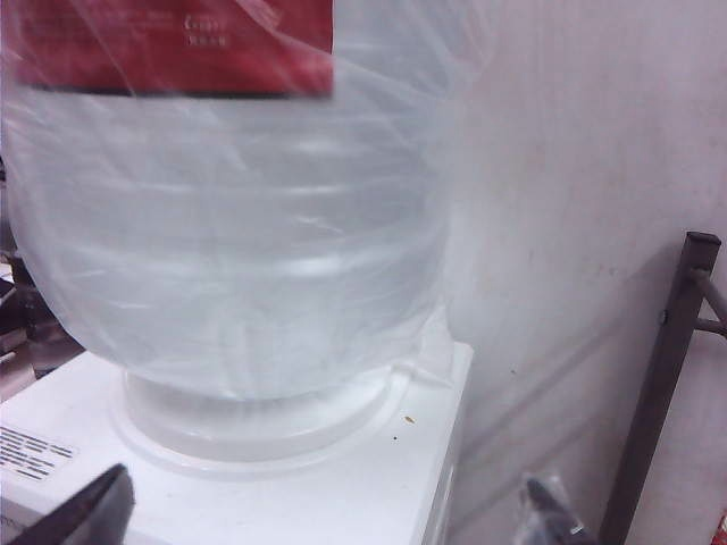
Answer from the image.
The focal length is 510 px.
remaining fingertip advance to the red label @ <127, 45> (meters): 0.150
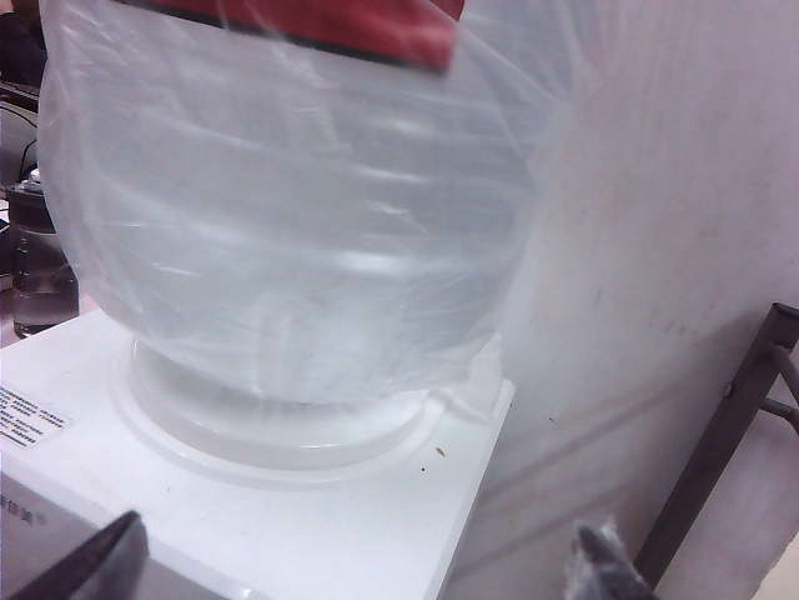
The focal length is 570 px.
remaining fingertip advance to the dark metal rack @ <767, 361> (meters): 0.244
